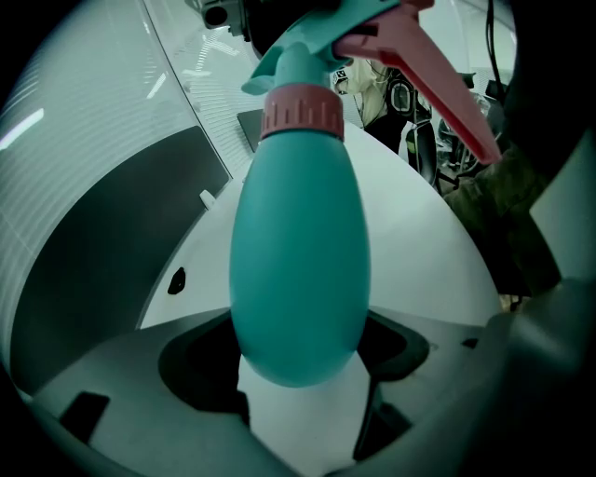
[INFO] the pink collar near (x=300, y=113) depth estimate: 0.053 metres.
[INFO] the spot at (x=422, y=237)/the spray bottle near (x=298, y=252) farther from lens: The spot at (x=422, y=237).
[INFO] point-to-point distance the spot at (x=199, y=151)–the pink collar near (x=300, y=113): 0.509 metres.
